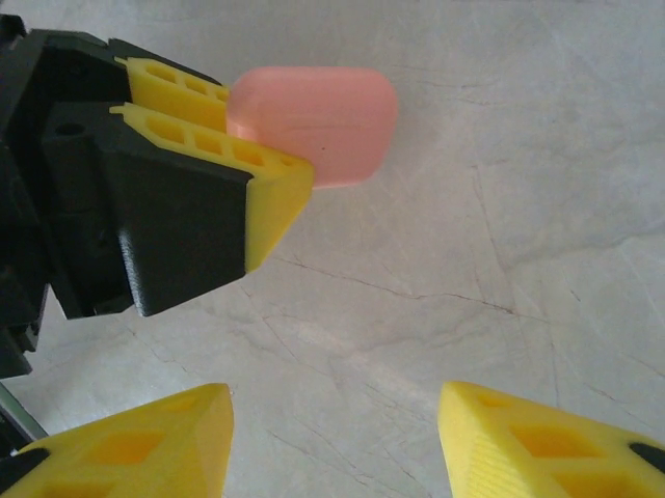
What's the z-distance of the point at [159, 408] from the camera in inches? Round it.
3 inches
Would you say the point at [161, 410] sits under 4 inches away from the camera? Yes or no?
yes
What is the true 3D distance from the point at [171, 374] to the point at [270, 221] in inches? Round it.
7 inches
